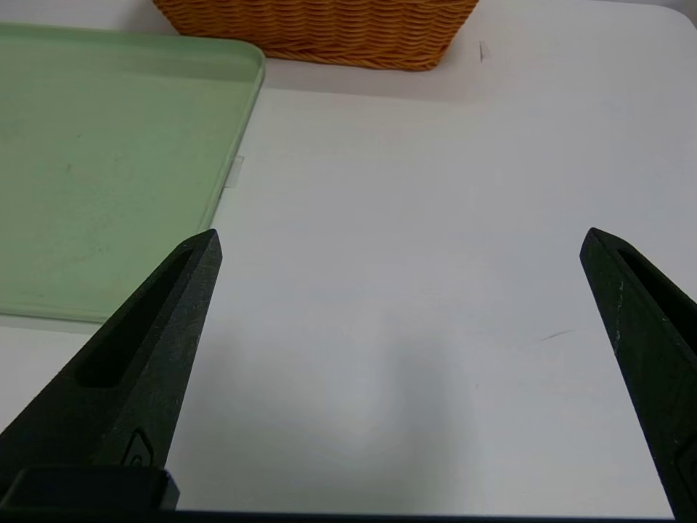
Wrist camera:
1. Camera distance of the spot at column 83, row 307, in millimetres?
248 millimetres
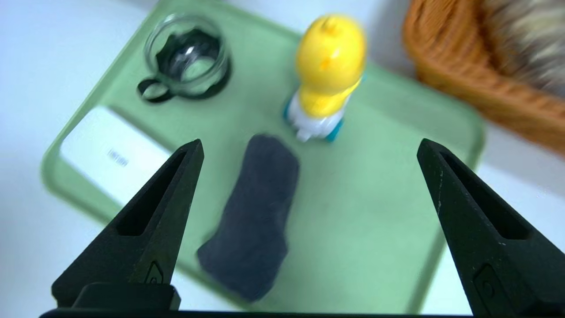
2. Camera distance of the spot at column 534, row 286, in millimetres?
65 millimetres
